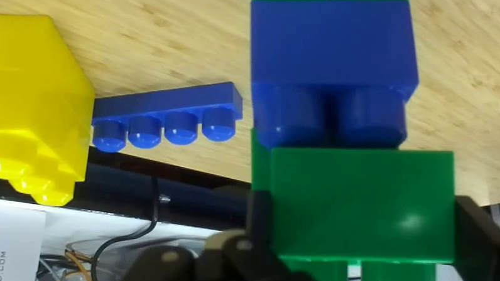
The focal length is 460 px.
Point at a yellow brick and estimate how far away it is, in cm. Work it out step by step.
Position in the image: (31, 125)
Opposite edges: (24, 192), (44, 16)
Apparent size = √((44 − 24)² + (192 − 16)²) = 177 px
Actual size ≈ 10.8 cm
Distance from the camera = focal length × actual size ÷ apparent size = 460 × 10.8 ÷ 177 = 28.1 cm
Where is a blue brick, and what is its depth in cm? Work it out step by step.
Position in the image: (332, 47)
Opposite edges: (251, 74), (417, 74)
Apparent size = 417 − 251 = 166 px
Actual size ≈ 6.2 cm
Distance from the camera = focal length × actual size ÷ apparent size = 460 × 6.2 ÷ 166 = 17.2 cm
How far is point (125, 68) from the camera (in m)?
0.331
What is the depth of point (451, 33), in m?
0.300
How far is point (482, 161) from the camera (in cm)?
54.0
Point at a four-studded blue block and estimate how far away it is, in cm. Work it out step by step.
Position in the image: (131, 116)
Opposite edges: (164, 90), (169, 141)
Apparent size = √((169 − 164)² + (141 − 90)²) = 51 px
Actual size ≈ 4.0 cm
Distance from the camera = focal length × actual size ÷ apparent size = 460 × 4.0 ÷ 51 = 36.1 cm
